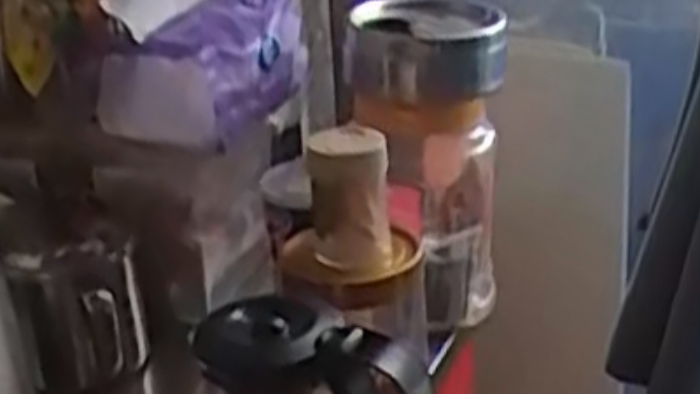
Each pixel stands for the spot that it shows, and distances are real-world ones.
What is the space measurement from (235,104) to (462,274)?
0.185 metres

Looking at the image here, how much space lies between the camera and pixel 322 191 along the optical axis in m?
0.669

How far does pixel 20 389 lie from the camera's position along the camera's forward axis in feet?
2.112

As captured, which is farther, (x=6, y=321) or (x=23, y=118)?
(x=23, y=118)

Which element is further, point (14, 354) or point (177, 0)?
point (177, 0)

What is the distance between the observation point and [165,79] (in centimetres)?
70.6

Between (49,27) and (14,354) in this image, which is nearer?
(14,354)

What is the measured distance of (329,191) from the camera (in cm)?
66.9

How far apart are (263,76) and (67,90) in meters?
0.128

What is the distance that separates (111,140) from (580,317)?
1.670ft

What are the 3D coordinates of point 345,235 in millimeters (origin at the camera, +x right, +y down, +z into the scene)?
(-2, 22, 684)

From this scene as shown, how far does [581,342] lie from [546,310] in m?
0.045

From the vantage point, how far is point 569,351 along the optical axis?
3.714 ft

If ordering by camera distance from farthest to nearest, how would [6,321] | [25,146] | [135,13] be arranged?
[25,146]
[135,13]
[6,321]

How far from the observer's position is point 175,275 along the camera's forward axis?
31.87 inches

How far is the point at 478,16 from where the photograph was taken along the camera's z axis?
2.401ft

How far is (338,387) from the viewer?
1.945ft

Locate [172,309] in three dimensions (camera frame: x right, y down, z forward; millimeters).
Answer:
(-119, 76, 815)

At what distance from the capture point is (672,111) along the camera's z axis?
72.5 cm

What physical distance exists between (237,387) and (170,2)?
24.3cm

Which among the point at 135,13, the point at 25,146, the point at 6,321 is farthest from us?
the point at 25,146

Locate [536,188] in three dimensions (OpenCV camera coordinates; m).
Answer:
(0.163, -0.008, 1.043)

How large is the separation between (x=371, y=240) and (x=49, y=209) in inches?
9.27
